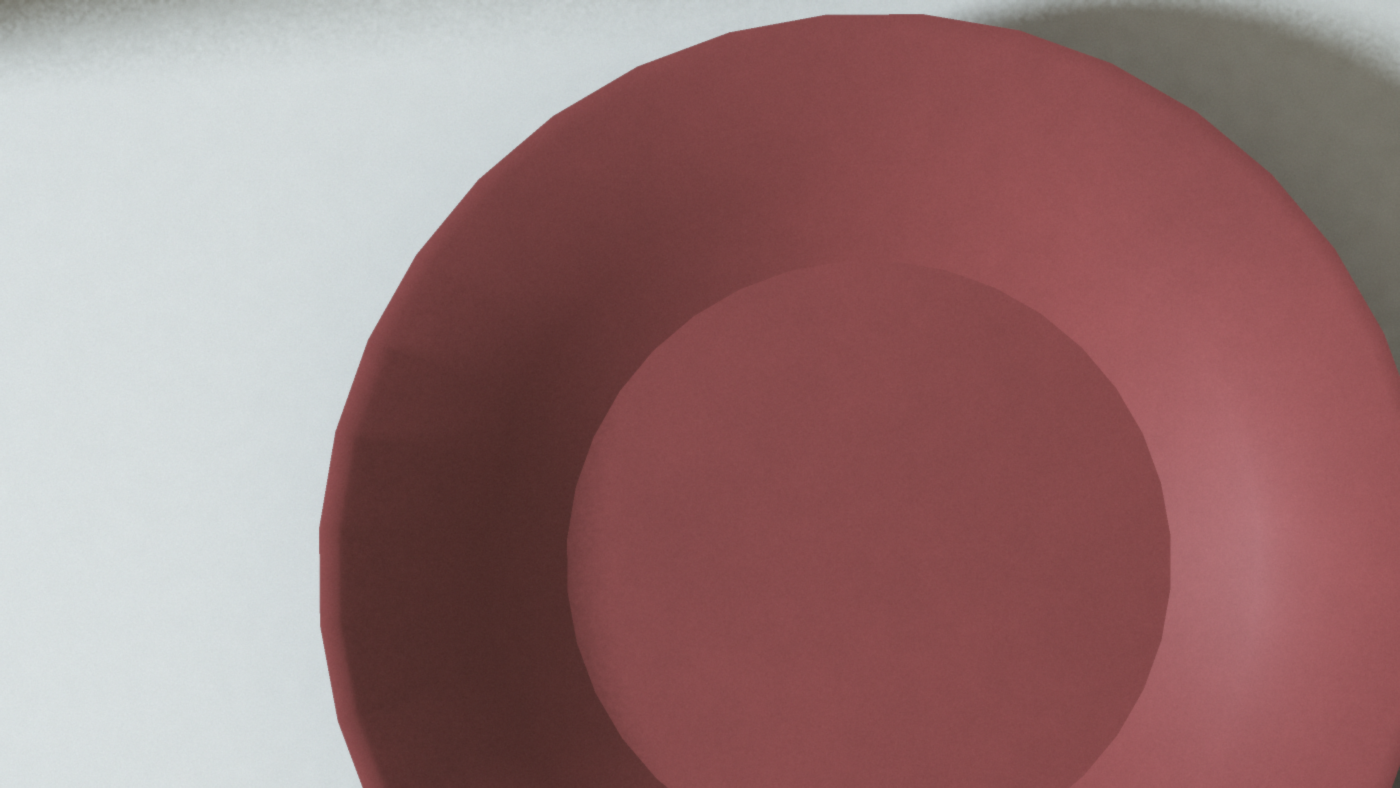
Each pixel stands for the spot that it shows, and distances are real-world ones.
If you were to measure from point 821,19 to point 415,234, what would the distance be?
0.080 meters

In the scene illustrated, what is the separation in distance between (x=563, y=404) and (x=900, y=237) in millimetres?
64

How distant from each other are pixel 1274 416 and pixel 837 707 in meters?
0.089

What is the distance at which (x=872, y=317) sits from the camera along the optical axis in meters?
0.414

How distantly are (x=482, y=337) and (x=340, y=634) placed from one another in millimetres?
54

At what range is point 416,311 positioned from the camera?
0.396 metres

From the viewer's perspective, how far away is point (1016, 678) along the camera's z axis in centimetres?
41.5

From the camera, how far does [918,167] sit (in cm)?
40.7

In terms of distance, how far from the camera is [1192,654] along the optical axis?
1.354 feet

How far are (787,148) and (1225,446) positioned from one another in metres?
0.090

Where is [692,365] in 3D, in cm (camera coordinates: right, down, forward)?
(-0.1, -0.5, 41.4)

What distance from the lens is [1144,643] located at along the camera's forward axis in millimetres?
415

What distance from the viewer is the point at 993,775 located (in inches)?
16.36

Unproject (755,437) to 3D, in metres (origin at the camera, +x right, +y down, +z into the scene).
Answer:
(0.009, 0.007, 0.415)

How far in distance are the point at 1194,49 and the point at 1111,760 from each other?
0.123 meters

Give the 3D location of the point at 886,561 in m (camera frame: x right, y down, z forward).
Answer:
(0.032, 0.029, 0.415)

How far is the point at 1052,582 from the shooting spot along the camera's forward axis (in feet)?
1.361

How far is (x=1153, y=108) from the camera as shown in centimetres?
39.4
